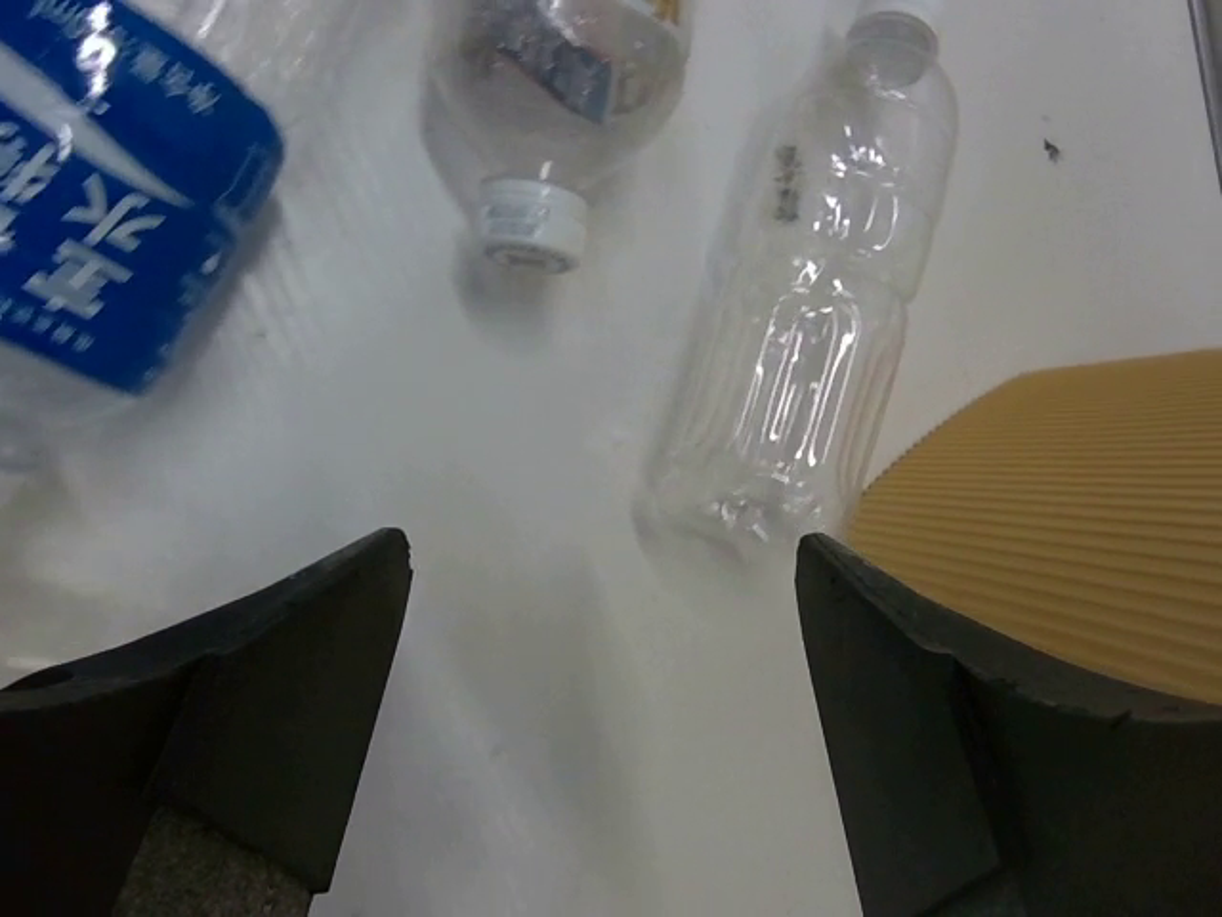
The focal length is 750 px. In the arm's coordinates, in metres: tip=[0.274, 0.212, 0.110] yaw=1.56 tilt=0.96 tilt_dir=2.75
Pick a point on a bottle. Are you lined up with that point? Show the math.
Bottle: at (757, 467)
Spot straight below the gripper: (466, 510)
Gap right in the picture ≈ 0.087 m
Gap up in the picture ≈ 0.013 m
Picture right, in the arm's axes = (cos(yaw), sin(yaw)) = (cos(1.56), sin(1.56)) = (0.011, 1.000)
Picture up, in the arm's axes = (-sin(yaw), cos(yaw)) = (-1.000, 0.011)
Move = gap right · picture right + gap up · picture up = 0.087 · (0.011, 1.000) + 0.013 · (-1.000, 0.011) = (-0.012, 0.087) m
Target = tip + move = (0.274, 0.212) + (-0.012, 0.087) = (0.262, 0.299) m
Length of the move = √((-0.012)² + 0.087²) = 0.088 m
Lined up (within 0.02 m)? 0.088 ≥ 0.02, so no
